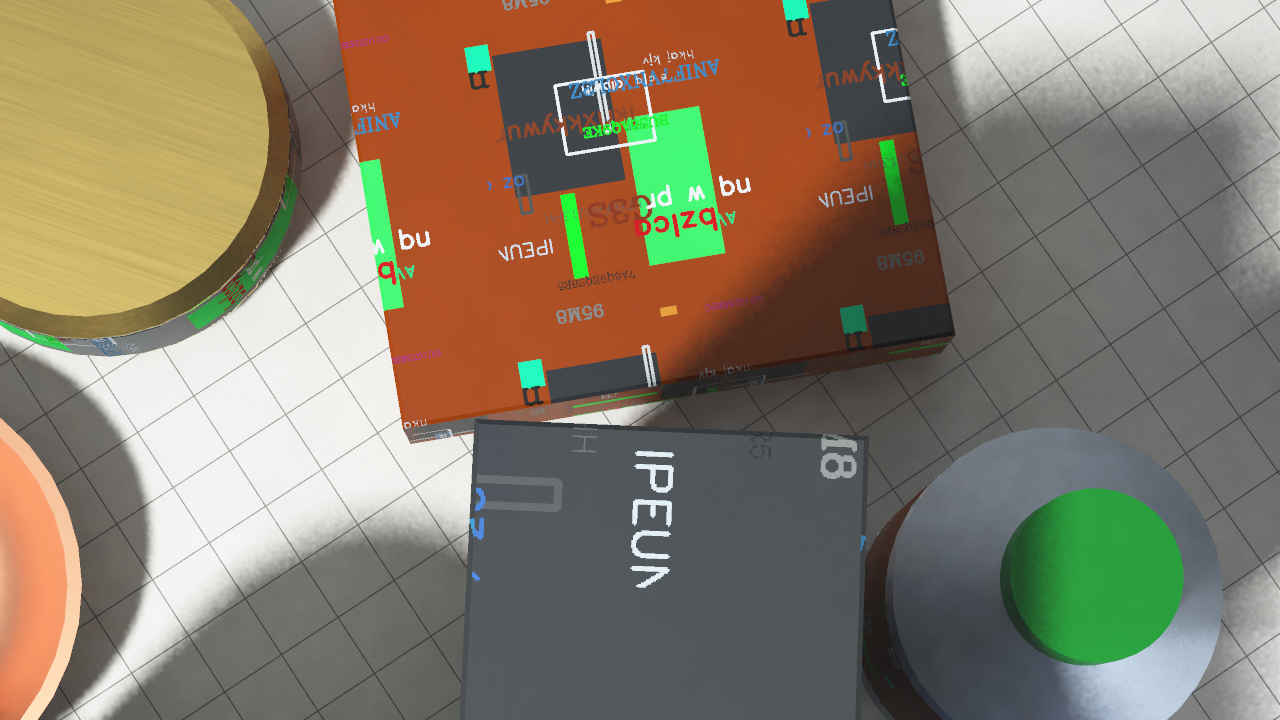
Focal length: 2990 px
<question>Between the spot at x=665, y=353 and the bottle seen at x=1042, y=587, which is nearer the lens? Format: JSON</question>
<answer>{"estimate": "bottle seen at x=1042, y=587"}</answer>
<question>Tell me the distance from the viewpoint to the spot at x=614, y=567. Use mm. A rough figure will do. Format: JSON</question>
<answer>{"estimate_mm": 436}</answer>
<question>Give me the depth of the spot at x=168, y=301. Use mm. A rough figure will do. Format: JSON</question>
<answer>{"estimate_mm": 628}</answer>
